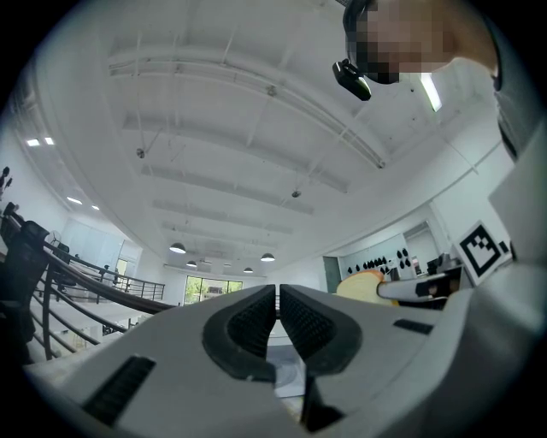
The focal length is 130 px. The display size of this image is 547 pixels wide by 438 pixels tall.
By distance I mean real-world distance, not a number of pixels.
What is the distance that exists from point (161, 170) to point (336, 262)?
22.143 feet

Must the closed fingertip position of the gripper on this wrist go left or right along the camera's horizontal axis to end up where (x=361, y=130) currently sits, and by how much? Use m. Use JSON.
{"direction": "right", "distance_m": 1.583}

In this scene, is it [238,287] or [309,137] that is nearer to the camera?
[309,137]

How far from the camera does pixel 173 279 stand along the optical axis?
5242 millimetres

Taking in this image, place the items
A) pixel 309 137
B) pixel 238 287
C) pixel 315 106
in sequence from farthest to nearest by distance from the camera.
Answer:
1. pixel 238 287
2. pixel 309 137
3. pixel 315 106

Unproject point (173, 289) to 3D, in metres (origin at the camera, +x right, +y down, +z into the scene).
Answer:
(-5.160, 3.605, 5.032)

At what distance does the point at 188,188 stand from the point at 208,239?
9.360 feet

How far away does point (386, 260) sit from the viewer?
11.475 feet

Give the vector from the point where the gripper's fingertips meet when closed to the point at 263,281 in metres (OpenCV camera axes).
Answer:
(-0.690, 3.687, 7.021)

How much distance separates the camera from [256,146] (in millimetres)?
2464

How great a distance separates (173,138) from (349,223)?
4.917 meters

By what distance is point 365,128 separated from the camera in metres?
1.833

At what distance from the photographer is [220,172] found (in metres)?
3.028

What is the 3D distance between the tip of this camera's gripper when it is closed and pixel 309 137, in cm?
276.5

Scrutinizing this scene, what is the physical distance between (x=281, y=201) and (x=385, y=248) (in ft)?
13.034

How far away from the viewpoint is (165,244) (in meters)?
5.212

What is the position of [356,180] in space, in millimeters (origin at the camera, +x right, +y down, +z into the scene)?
(2227, -1047, 3119)

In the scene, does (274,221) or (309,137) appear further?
(274,221)

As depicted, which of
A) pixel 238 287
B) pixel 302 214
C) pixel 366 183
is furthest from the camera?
pixel 238 287

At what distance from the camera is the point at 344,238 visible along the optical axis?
3.494 m

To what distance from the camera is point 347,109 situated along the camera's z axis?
158.2 cm

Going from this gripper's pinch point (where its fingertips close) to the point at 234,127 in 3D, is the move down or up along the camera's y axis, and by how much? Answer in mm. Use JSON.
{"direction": "up", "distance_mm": 1768}

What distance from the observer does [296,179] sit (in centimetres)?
323.0

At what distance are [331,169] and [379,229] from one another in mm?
1930

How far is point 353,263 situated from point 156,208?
7.864 metres

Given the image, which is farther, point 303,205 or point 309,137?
point 303,205

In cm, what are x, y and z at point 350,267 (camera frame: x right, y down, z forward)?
(312.0, 202.7, 471.5)
